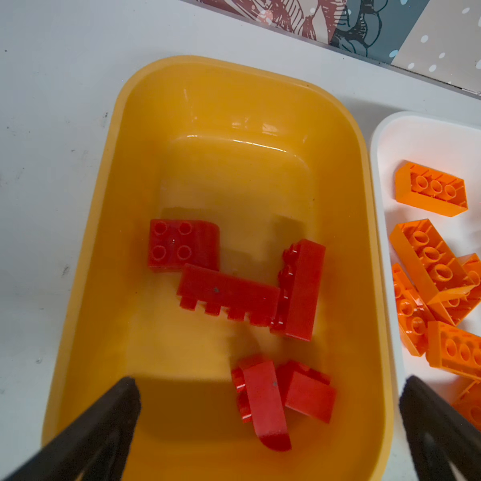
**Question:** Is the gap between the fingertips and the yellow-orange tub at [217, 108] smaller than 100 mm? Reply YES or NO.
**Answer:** NO

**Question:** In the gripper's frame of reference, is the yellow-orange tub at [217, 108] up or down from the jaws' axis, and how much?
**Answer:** 75 mm up

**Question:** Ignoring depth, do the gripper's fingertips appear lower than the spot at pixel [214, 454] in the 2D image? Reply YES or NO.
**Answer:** NO

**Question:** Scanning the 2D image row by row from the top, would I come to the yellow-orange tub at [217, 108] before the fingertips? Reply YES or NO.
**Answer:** YES

